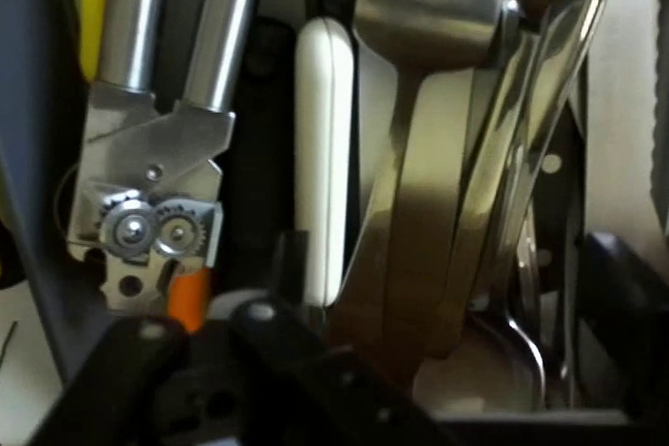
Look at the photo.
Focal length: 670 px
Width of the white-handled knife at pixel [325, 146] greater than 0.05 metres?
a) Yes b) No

b)

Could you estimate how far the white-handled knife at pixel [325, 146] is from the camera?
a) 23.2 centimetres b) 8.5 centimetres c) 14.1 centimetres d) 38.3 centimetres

a)

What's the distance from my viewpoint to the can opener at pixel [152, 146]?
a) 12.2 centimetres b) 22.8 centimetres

b)

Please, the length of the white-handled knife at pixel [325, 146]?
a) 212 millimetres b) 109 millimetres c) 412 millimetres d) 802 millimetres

b)

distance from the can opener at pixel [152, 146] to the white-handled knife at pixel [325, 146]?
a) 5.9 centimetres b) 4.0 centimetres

a)

